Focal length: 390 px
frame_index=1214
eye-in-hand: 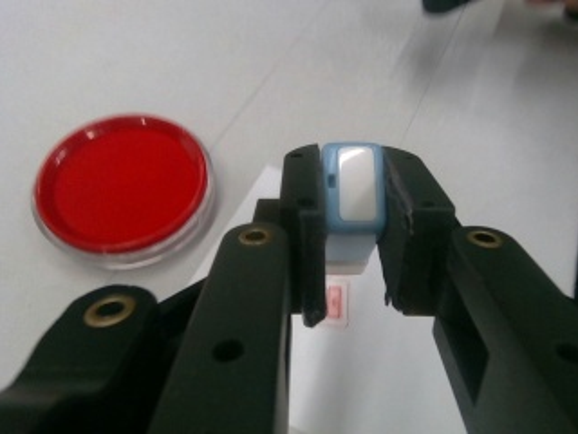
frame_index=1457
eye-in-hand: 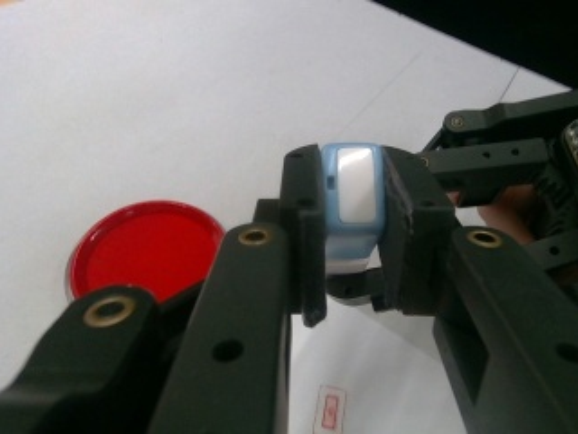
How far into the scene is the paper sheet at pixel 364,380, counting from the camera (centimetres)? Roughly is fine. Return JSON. {"value_cm": 19}
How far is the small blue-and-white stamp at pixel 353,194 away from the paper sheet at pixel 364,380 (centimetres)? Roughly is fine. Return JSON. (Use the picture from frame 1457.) {"value_cm": 13}
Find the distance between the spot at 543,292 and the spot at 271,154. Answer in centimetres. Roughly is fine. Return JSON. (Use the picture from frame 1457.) {"value_cm": 23}
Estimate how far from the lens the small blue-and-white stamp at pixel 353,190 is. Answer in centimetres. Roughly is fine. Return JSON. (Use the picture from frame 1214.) {"value_cm": 10}
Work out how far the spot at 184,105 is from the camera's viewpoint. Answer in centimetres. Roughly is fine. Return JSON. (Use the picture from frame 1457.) {"value_cm": 30}
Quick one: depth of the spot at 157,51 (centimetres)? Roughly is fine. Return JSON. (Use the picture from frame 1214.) {"value_cm": 25}
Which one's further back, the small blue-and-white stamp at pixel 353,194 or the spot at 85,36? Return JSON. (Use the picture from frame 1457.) {"value": "spot at 85,36"}
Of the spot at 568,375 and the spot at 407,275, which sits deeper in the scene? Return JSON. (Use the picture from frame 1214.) {"value": "spot at 407,275"}
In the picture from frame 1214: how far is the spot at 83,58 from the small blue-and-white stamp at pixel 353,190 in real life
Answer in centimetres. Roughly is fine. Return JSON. {"value_cm": 22}
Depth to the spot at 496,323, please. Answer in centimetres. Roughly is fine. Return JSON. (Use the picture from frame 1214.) {"value_cm": 6}
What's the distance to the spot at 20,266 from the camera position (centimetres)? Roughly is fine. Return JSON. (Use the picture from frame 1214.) {"value_cm": 18}
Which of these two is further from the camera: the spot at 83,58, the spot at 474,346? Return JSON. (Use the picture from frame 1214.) {"value": "spot at 83,58"}
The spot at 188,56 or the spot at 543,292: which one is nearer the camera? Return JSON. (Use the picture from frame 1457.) {"value": "spot at 543,292"}
